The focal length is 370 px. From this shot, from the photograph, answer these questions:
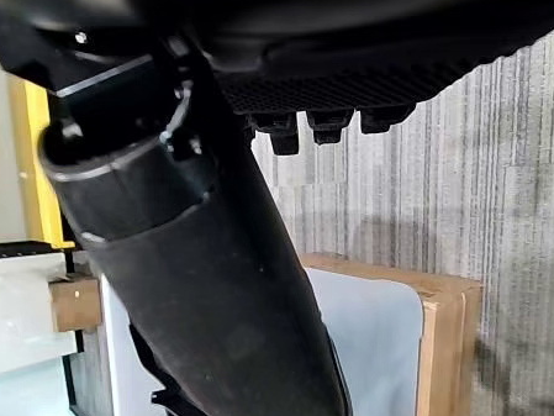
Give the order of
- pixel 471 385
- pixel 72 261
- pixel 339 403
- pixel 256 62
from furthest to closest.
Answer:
pixel 72 261 > pixel 471 385 > pixel 339 403 > pixel 256 62

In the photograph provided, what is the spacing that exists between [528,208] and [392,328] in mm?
313

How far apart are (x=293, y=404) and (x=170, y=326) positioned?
0.039 metres

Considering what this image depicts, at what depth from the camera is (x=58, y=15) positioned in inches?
2.12

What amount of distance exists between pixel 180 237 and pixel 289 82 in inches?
1.34

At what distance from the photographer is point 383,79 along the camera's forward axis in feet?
0.221

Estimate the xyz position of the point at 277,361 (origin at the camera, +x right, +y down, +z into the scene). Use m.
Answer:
(0.000, 0.037, 0.086)

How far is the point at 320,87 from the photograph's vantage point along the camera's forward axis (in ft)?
0.231

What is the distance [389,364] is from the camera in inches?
17.72

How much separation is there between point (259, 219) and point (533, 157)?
0.644 metres

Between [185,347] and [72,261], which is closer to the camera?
[185,347]

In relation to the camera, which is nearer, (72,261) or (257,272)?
(257,272)

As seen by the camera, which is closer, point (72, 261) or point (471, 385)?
point (471, 385)

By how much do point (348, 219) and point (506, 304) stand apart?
35.8 cm

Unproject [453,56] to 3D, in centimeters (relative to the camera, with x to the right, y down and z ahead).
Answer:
(2.7, -2.3, 6.0)

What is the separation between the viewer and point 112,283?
0.077 m

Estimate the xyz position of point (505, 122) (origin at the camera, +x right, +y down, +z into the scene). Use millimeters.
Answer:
(369, -137, 607)

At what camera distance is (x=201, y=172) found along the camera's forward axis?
6.7cm

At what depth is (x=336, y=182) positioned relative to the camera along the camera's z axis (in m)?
0.871

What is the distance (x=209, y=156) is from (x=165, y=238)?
0.017 m

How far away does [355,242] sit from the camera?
826 mm

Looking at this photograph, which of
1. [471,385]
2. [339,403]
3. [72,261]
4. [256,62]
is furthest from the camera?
[72,261]

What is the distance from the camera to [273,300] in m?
0.082
